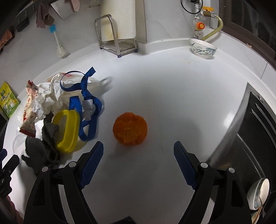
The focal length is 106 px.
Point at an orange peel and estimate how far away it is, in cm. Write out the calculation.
Location: (129, 128)
Opposite edges: (114, 123), (146, 136)
Apparent size = √((146 − 114)² + (136 − 123)²) = 35 px
True size ≈ 4.4 cm
Distance = focal length × true size ÷ apparent size = 106 × 4.4 ÷ 35 = 13.3 cm
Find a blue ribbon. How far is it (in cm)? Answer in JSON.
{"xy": [98, 106], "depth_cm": 18.0}
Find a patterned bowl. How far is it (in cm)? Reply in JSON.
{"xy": [204, 48], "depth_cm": 26.2}
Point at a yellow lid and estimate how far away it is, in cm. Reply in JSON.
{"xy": [66, 129], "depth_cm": 12.4}
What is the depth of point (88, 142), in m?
0.151
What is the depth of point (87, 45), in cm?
38.3
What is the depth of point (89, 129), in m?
0.158
